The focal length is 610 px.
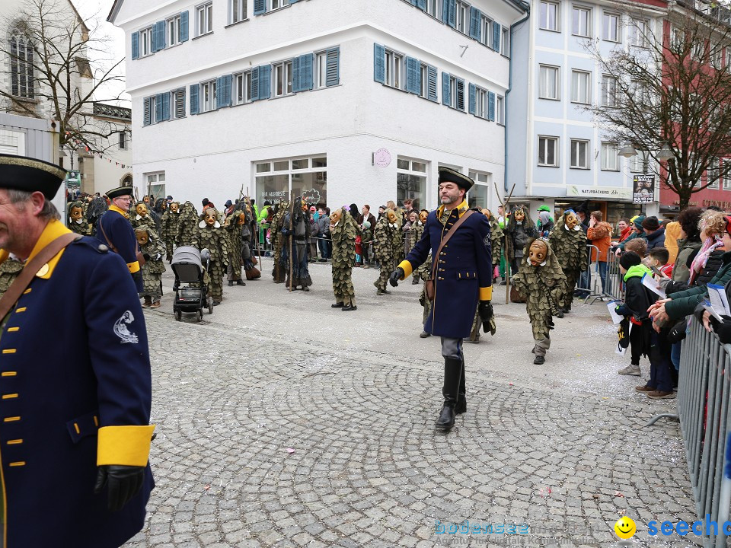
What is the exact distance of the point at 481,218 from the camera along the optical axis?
17.3 ft

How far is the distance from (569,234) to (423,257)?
630cm

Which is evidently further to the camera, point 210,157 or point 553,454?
point 210,157

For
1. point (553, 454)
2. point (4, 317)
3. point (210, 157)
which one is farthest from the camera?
point (210, 157)

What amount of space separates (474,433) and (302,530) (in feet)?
6.41

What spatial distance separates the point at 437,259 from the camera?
5330 mm

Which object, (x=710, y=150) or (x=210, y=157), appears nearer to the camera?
(x=710, y=150)

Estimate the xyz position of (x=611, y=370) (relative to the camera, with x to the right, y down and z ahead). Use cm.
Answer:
(290, 113, 706)

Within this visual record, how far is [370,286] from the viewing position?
14759 mm

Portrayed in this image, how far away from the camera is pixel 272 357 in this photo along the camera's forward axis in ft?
24.9

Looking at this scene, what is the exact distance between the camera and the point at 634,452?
4.52m

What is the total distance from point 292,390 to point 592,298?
897 cm

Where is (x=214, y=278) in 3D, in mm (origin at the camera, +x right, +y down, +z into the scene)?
(-2900, 95, 11706)

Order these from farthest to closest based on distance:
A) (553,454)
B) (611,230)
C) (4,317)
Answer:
(611,230), (553,454), (4,317)

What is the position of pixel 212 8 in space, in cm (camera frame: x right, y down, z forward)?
(-620, -1079, 2480)

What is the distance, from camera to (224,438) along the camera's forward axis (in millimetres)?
4912

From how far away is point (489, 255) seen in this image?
525 centimetres

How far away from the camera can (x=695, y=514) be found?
354cm

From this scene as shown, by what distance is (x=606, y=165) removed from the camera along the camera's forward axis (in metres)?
30.3

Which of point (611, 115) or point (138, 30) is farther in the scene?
point (138, 30)

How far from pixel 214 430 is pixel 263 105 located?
19702 mm

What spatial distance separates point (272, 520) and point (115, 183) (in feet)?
145

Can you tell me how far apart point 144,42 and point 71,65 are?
16.3 ft
